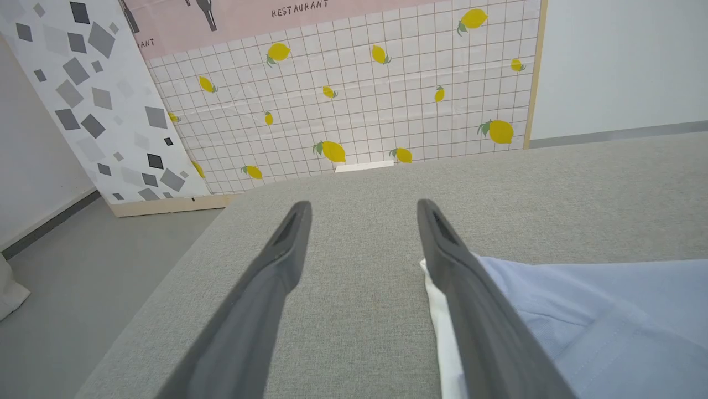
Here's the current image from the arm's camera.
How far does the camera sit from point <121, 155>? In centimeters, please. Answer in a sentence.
From the lens, point <121, 155> is about 105.2 centimeters away.

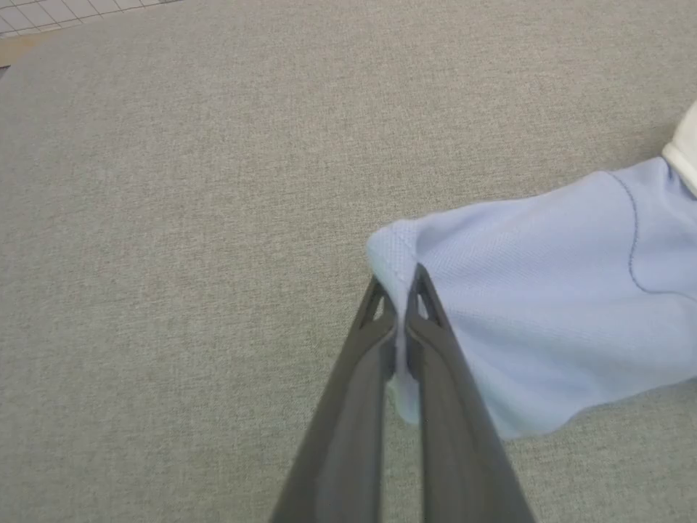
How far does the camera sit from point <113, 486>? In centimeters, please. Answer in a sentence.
From the lens, point <113, 486> is about 17.1 centimeters away.

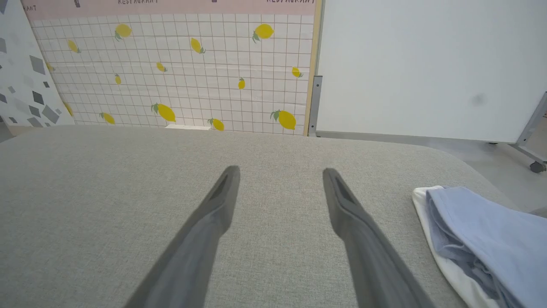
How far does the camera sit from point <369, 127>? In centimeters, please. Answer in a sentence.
From the lens, point <369, 127> is about 111.0 centimeters away.

